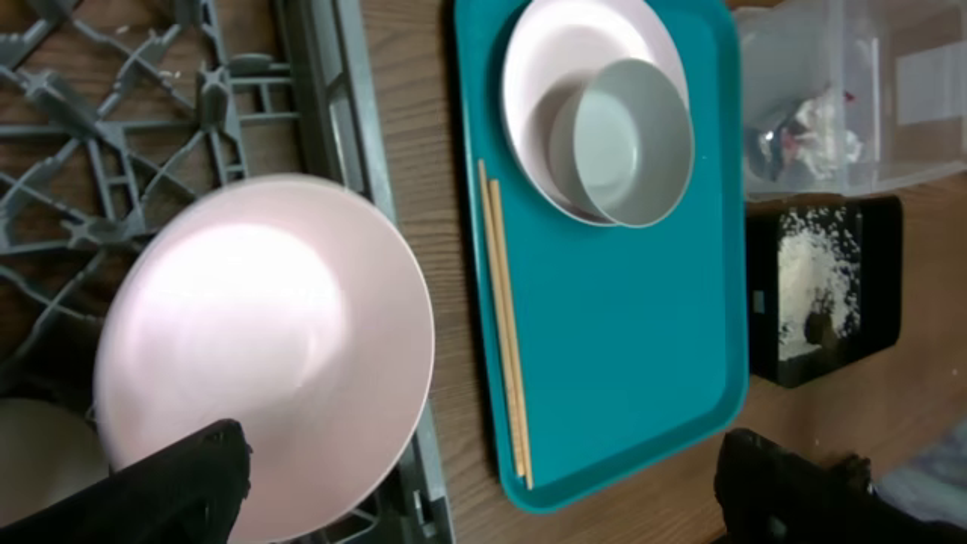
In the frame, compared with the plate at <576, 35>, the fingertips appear lower.
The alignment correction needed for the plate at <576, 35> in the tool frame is 0.070 m right and 0.071 m up.
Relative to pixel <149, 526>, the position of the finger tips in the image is higher.
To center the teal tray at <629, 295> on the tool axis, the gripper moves 0.127 m right and 0.135 m down.
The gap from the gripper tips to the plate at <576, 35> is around 0.362 m.
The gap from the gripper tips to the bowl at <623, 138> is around 0.364 m.
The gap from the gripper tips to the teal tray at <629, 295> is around 0.361 m.
